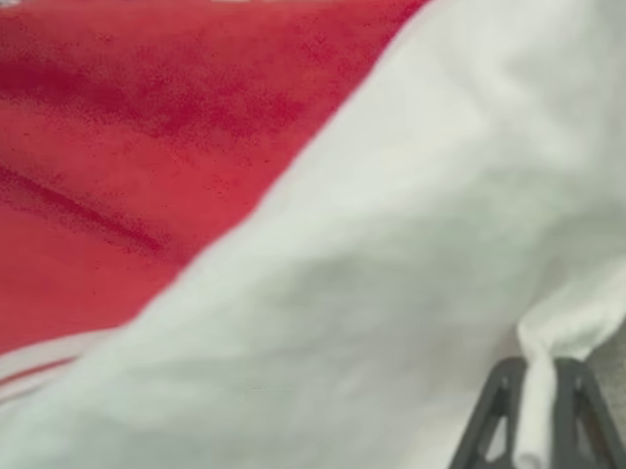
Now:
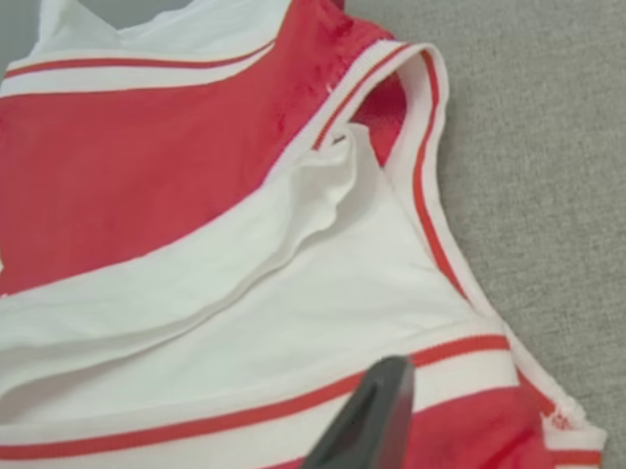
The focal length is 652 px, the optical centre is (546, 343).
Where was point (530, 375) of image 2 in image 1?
moved
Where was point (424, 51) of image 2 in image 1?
moved
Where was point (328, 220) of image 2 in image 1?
moved
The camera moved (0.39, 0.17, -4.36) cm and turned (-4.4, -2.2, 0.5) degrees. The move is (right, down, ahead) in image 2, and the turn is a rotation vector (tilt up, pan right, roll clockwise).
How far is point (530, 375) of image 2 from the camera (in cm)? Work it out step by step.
Same point in image 1: it moved, so can't triangulate
Depth ≈ 15.1 cm
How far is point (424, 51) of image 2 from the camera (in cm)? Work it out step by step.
Same point in image 1: it moved, so can't triangulate
Depth ≈ 20.2 cm
